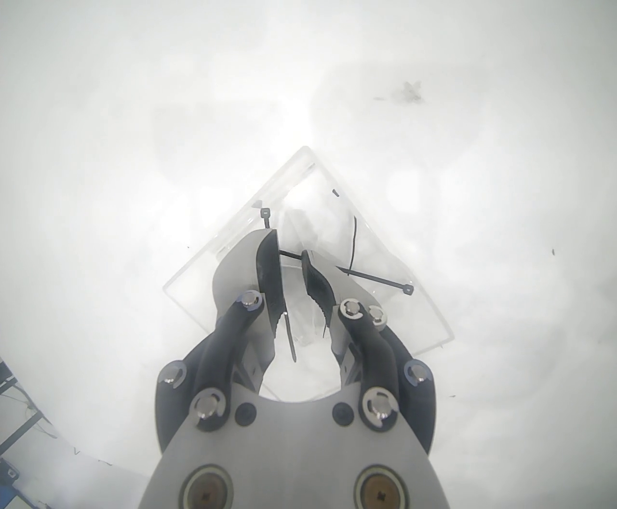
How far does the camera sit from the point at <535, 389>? 14.0 cm.
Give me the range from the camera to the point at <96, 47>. 11.6 cm.
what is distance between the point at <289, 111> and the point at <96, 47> 12.1 cm.
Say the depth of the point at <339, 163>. 11.6 cm.
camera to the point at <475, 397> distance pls 15.1 cm.
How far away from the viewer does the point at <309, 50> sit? 10.1 cm.
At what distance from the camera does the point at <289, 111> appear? 11.2 cm.
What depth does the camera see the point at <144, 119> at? 12.7 cm.
